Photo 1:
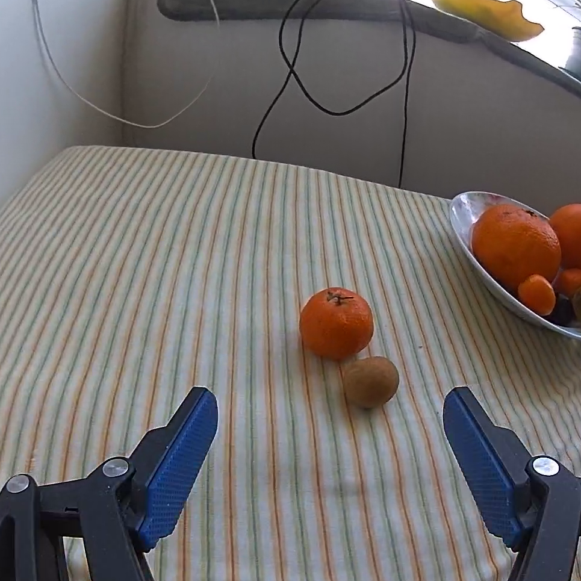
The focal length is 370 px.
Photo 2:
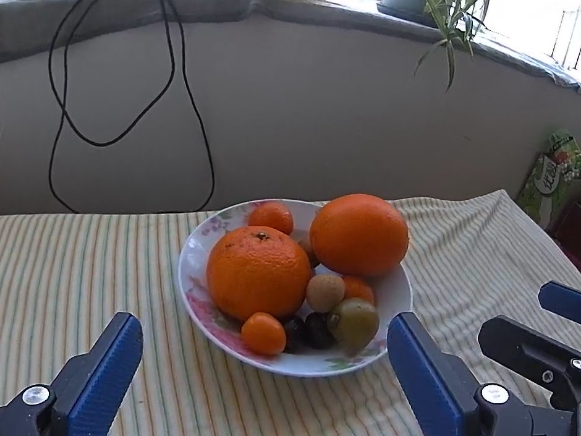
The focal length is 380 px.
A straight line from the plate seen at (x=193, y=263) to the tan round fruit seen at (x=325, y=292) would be 10 centimeters long.
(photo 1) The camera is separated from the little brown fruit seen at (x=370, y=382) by 17 centimeters.
